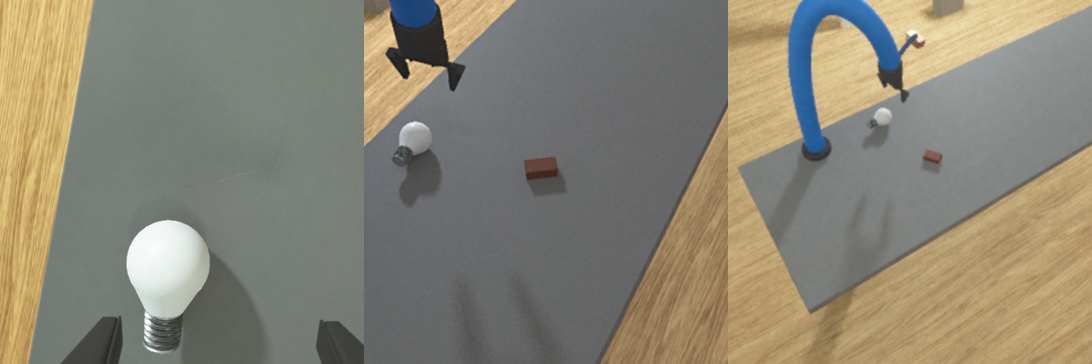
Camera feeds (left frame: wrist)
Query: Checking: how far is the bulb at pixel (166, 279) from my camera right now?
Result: about 23.4 cm
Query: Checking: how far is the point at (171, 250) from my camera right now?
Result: about 23.6 cm
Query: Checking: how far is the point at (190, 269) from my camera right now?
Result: about 23.7 cm
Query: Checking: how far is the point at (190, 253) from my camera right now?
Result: about 23.9 cm
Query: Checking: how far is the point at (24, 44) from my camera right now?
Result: about 116.2 cm
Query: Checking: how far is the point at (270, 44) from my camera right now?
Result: about 25.1 cm
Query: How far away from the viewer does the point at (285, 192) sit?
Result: about 26.6 cm
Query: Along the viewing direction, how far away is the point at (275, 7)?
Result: about 24.6 cm
